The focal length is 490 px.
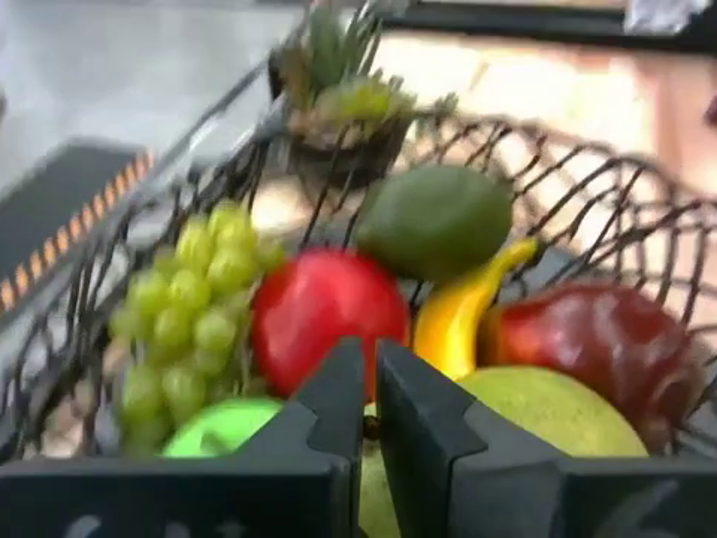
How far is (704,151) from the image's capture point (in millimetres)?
411

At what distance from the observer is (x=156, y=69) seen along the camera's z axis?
2.508 metres

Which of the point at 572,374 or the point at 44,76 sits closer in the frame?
the point at 572,374

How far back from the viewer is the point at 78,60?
8.637ft

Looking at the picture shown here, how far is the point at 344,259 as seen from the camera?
0.232 m

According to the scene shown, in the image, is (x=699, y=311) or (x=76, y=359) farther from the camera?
(x=699, y=311)

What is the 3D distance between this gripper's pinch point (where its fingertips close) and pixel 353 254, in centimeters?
13.1

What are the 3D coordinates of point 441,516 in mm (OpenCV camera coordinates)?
(11, 32, 62)

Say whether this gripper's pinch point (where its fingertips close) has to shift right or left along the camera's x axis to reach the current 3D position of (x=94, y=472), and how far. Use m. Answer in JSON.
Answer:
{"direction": "left", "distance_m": 0.021}

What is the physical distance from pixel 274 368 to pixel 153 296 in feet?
0.204

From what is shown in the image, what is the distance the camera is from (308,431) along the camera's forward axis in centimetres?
6.3

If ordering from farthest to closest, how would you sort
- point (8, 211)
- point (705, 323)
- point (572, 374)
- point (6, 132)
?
point (6, 132) → point (8, 211) → point (705, 323) → point (572, 374)

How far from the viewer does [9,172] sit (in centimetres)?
195.2

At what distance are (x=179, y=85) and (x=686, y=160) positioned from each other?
2.429m

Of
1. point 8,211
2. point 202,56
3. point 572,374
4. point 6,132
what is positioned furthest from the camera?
point 202,56

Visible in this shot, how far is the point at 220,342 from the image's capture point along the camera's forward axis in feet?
0.682

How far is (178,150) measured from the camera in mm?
1990

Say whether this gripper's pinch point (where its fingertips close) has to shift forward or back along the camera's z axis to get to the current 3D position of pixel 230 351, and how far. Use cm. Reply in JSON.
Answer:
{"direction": "forward", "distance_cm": 10.4}

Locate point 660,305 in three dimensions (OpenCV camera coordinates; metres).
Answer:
(0.127, 0.016, 0.212)

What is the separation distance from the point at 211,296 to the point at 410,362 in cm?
14.8

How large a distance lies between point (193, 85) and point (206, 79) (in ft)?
0.249

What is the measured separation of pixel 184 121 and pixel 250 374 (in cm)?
218.0

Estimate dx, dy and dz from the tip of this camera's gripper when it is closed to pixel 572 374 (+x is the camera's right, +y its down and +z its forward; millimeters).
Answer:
(80, 21, 83)

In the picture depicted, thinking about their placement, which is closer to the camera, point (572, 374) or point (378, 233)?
point (572, 374)

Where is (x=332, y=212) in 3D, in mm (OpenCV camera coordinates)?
(-20, -41, 357)

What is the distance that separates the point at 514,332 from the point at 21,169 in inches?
92.77

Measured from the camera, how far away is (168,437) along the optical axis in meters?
0.209
